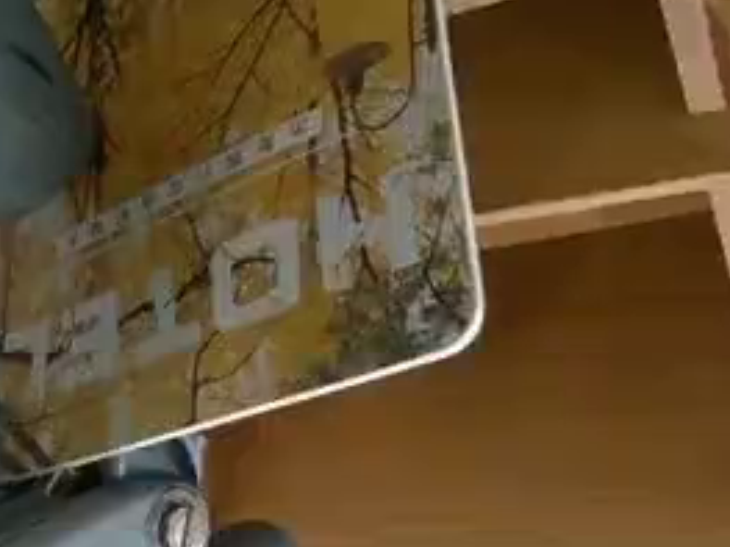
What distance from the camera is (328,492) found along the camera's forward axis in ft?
0.73

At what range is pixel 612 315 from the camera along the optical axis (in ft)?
0.70

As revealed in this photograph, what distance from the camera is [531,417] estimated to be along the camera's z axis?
0.700 ft

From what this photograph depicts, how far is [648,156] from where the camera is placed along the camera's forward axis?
0.458 feet

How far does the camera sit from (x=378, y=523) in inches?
8.52

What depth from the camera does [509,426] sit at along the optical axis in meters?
0.21

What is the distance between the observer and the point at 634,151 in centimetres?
14.0

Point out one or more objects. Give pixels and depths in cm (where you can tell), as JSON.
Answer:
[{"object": "card", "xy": [262, 126]}, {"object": "box", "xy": [598, 431], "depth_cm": 20.9}]

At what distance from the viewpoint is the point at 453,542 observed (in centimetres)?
21.1
